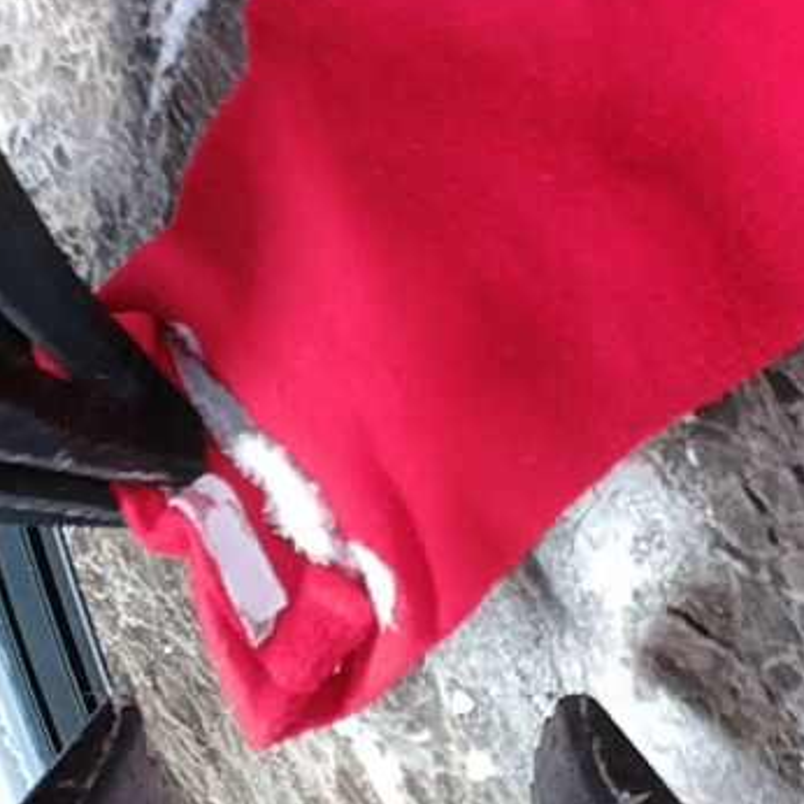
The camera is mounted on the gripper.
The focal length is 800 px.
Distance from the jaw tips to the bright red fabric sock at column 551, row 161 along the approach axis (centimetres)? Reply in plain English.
Projected onto the approach axis, the distance from the fingertips to the bright red fabric sock at column 551, row 161 comes to 4.4 centimetres.
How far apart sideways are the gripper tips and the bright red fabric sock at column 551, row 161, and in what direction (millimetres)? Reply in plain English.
The side-to-side move that centers the gripper on the bright red fabric sock at column 551, row 161 is 23 millimetres to the right.
